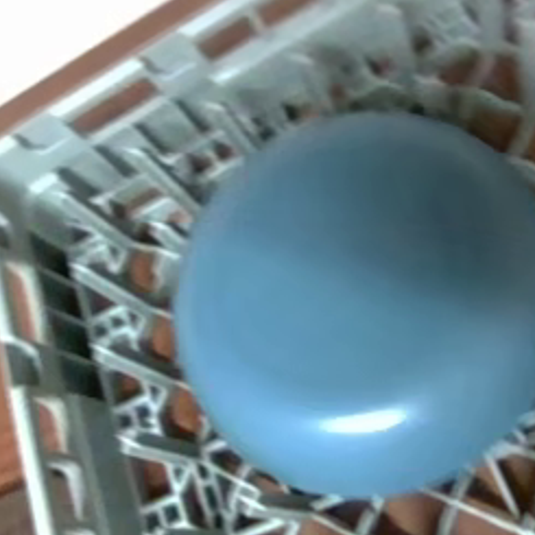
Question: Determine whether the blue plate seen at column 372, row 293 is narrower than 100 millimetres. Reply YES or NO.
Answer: NO

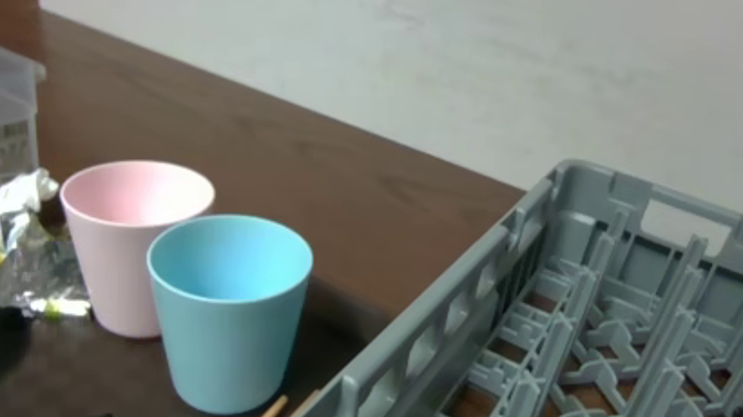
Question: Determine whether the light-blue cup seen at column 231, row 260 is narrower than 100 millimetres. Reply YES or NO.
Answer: YES

